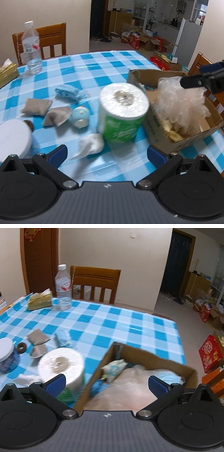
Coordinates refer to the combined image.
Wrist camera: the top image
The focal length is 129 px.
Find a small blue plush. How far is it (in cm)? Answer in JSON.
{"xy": [80, 116], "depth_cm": 27.3}
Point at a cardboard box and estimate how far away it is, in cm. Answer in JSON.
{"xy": [164, 138], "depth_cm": 23.1}
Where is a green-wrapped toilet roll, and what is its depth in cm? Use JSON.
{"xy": [124, 110], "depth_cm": 21.9}
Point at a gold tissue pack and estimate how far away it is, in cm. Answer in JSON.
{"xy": [3, 74], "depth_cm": 35.7}
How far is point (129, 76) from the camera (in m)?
0.352
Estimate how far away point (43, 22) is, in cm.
131.1
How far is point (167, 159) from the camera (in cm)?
8.4
